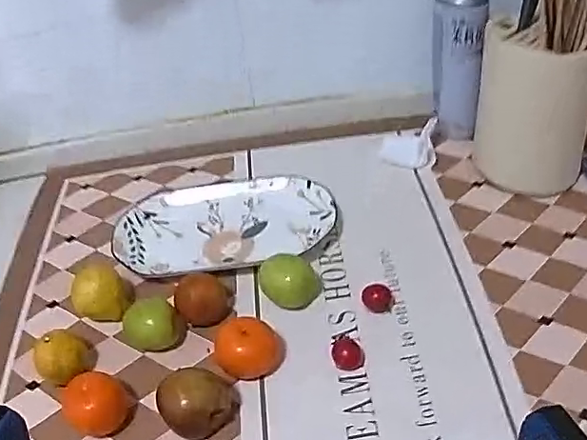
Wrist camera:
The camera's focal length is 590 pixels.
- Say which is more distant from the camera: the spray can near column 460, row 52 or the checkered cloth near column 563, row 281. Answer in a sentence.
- Comparing the spray can near column 460, row 52 with the checkered cloth near column 563, row 281, the object at greater depth is the spray can.
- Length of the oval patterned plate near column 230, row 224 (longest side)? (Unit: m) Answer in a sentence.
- End to end, the oval patterned plate near column 230, row 224 spans about 0.279 m.
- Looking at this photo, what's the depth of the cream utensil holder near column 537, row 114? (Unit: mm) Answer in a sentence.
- The distance between the lens and the cream utensil holder near column 537, row 114 is 628 mm.
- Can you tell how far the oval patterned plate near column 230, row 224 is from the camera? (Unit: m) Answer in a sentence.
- Along the camera's viewing axis, the oval patterned plate near column 230, row 224 is 0.723 m out.
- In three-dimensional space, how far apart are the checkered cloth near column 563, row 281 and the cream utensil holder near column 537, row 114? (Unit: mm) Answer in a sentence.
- The Euclidean distance from the checkered cloth near column 563, row 281 to the cream utensil holder near column 537, row 114 measures 196 mm.
